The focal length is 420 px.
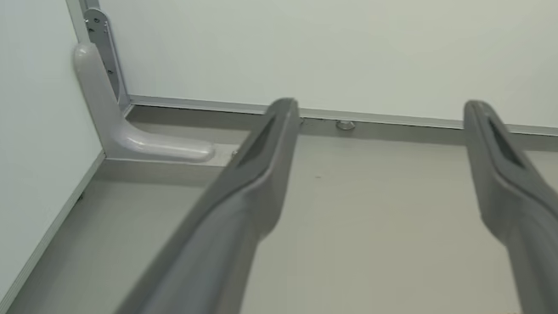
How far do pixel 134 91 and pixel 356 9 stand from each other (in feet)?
1.425

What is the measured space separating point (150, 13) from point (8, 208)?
13.88 inches

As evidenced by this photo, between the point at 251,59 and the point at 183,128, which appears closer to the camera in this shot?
the point at 251,59

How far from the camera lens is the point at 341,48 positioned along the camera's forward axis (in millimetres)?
690

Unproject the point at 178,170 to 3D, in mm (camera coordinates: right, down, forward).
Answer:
(-174, 22, 798)

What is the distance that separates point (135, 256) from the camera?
2.216 feet

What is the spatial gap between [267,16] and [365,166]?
334 millimetres

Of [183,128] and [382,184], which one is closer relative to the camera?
[382,184]

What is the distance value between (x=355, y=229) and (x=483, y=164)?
61.9cm

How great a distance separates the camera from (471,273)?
2.023 ft

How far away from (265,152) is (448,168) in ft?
2.509

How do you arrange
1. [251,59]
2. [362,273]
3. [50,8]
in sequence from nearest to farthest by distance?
[50,8] → [362,273] → [251,59]

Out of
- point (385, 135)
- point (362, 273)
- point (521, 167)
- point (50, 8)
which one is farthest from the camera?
point (385, 135)

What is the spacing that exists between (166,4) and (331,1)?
263 millimetres

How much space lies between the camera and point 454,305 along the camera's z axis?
1.910ft

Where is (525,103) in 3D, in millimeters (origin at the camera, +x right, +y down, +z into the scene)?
(461, -98, 702)

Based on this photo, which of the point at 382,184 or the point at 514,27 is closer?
the point at 514,27

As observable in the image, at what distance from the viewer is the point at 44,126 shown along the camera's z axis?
57.1 cm

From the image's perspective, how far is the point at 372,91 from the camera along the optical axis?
0.736 meters

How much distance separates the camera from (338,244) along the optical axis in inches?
26.47

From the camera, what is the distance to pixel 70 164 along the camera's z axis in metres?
0.635

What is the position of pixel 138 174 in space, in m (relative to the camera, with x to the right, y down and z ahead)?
(-0.242, 0.028, 0.801)

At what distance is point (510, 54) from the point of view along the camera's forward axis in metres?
0.643
